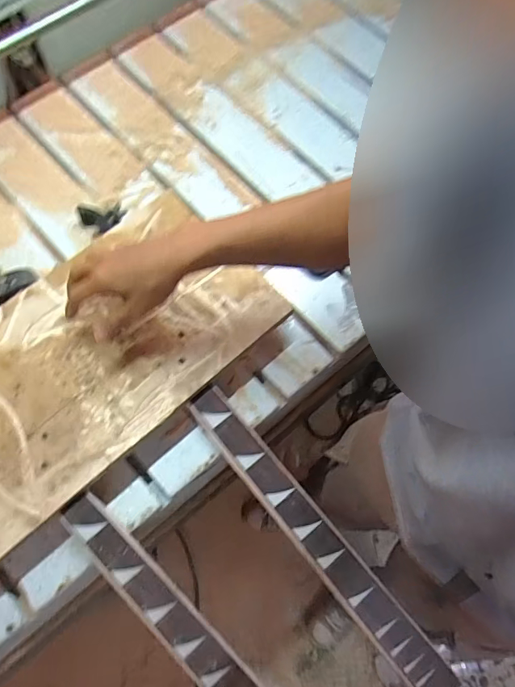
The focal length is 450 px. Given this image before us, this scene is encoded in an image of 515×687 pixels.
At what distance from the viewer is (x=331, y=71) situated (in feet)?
2.863

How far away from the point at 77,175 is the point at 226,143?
9.64 inches

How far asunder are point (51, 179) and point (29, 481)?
19.20 inches

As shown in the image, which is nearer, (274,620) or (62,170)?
(62,170)

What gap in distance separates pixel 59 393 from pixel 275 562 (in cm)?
94.9

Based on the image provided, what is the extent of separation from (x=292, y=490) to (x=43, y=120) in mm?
701

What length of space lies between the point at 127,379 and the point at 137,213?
11.08 inches

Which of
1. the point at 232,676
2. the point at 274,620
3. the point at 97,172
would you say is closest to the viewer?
the point at 232,676

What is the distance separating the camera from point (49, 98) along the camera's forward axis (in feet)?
2.574

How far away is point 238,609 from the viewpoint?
1150 mm

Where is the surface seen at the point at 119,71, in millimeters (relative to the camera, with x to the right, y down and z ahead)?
(-244, -455, 828)

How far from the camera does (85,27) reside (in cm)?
74.5

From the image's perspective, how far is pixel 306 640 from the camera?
3.761 feet

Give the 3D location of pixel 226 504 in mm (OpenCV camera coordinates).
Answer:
(-96, 472, 1234)

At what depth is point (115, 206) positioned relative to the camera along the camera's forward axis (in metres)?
0.708

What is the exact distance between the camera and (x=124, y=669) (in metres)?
1.061

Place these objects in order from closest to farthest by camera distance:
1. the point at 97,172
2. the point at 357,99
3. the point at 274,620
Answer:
the point at 97,172 < the point at 357,99 < the point at 274,620

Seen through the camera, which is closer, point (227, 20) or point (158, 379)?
point (158, 379)

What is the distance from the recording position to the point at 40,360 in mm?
546

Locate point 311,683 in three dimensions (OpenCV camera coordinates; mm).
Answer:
(144, 923, 1105)

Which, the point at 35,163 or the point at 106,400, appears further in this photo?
the point at 35,163

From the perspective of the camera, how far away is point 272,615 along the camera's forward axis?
1.158 metres

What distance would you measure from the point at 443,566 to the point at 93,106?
2.812ft
